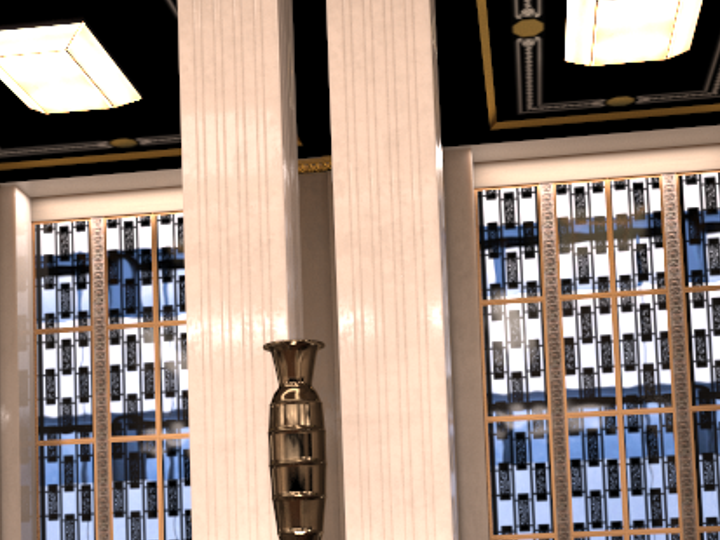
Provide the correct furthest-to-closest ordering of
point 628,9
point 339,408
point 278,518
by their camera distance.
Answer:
1. point 339,408
2. point 628,9
3. point 278,518

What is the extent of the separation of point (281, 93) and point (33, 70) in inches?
176

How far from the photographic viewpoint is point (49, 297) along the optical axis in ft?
60.0

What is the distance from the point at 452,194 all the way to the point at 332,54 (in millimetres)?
6858

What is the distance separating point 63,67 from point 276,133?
4411 millimetres

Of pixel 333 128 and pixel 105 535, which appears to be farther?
pixel 105 535

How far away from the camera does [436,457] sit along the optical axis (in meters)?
9.98

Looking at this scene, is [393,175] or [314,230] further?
[314,230]

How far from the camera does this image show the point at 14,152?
17.3m

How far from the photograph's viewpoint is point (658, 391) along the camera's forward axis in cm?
1721

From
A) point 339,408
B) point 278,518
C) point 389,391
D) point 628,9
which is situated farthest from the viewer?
point 339,408

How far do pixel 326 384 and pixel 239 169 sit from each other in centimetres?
675

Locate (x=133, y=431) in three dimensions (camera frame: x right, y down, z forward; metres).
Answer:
(-2.65, 1.88, 17.81)

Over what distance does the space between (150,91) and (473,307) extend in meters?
4.24

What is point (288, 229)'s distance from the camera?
417 inches

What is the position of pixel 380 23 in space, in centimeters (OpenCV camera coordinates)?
(13, -164, 1068)

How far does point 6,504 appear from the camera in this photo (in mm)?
17208

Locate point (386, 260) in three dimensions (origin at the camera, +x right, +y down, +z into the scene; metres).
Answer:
(0.17, -0.06, 10.31)

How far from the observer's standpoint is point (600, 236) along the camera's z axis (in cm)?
1768

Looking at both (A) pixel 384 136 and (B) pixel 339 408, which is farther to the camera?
(B) pixel 339 408

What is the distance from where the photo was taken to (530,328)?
1754cm

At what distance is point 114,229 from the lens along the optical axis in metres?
18.4

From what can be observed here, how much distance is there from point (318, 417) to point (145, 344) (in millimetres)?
9516
